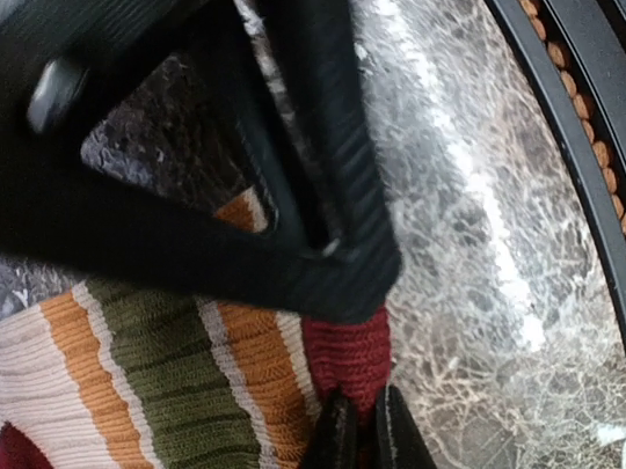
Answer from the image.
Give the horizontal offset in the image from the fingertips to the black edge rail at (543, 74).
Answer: 5.2 cm to the right
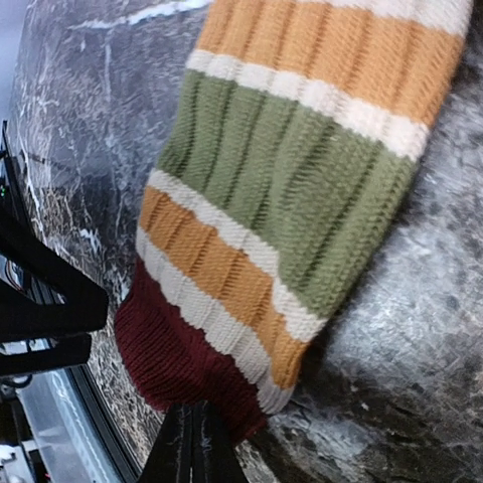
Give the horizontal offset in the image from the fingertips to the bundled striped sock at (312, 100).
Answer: 2.4 cm to the right
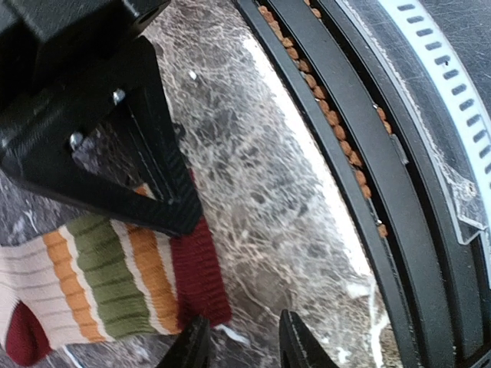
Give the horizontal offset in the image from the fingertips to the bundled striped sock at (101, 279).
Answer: 8.0 cm to the left
